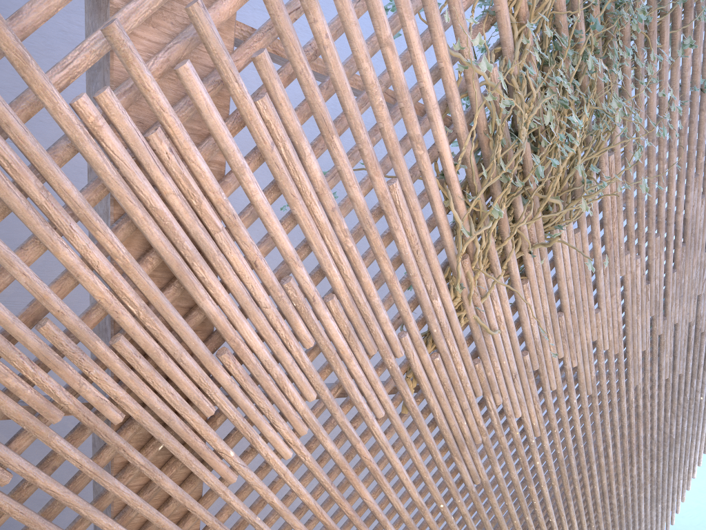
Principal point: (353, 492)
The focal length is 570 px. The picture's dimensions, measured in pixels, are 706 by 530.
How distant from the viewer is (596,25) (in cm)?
158

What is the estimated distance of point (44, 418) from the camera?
1182mm

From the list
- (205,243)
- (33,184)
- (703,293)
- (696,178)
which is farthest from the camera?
(703,293)

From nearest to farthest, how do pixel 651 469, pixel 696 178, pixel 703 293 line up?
1. pixel 696 178
2. pixel 703 293
3. pixel 651 469

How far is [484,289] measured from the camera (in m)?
1.87

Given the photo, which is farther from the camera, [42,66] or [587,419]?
[587,419]

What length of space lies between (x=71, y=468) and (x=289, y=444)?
1663 millimetres

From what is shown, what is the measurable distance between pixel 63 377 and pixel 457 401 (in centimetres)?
132

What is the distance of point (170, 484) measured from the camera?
1.38 m

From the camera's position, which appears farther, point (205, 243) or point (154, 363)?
point (154, 363)

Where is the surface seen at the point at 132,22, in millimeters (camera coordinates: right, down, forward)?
(-390, -830, 1001)

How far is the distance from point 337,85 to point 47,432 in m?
0.97

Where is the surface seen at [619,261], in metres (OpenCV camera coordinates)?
(1.13, -0.98, 2.41)

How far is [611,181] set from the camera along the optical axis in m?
1.81

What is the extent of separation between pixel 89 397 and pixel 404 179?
3.16 ft

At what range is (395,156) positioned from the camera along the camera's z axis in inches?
55.9

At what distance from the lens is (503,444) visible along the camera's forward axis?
2386mm

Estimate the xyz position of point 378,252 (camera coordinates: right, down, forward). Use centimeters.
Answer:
(7, -64, 151)

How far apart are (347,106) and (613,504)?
3.09 m

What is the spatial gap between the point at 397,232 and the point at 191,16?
0.67 m

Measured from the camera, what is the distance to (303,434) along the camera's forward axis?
1.60 meters

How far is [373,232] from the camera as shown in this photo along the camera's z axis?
1.47 meters

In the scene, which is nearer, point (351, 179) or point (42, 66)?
point (351, 179)
